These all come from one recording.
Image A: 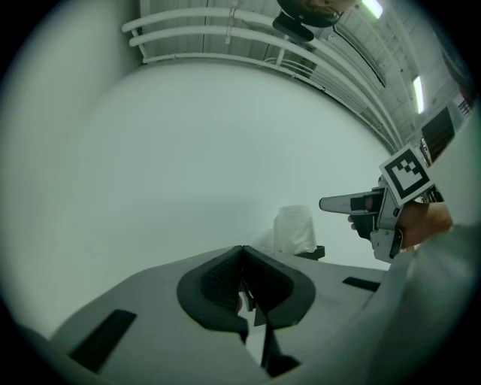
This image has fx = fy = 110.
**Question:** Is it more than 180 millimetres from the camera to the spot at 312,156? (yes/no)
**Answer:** Yes.

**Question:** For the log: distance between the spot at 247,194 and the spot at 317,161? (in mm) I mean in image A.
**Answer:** 347 millimetres.

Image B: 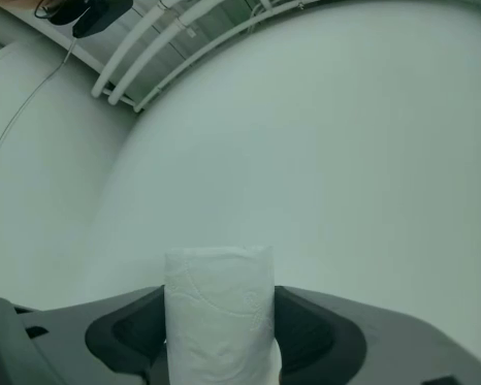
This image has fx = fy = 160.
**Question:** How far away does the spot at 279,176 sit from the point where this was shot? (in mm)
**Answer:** 226 millimetres.

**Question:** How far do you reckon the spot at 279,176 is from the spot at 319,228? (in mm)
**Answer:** 90 millimetres.

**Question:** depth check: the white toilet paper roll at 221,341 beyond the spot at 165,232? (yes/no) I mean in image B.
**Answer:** No.

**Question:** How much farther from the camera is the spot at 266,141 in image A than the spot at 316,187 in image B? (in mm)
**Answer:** 192 millimetres.

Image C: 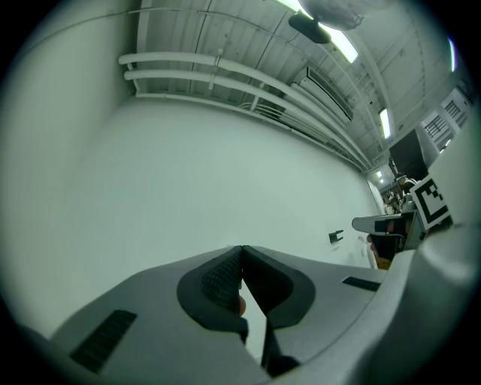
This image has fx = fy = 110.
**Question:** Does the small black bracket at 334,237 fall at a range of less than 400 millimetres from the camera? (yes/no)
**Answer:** No.

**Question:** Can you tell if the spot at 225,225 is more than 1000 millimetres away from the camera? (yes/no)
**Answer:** No.

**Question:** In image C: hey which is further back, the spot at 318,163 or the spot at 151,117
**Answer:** The spot at 318,163.

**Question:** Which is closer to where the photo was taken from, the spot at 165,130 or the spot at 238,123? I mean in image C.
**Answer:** The spot at 165,130.

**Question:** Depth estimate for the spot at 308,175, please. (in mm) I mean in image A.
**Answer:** 374 millimetres.

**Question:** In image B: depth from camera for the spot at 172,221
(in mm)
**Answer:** 300 millimetres.

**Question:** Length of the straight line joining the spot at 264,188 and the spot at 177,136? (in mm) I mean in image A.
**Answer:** 325 millimetres.

